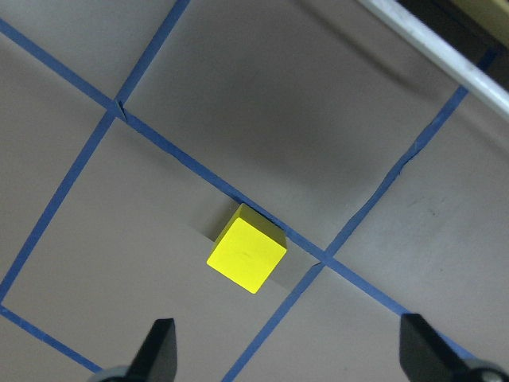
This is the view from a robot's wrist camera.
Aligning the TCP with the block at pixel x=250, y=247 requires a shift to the left.
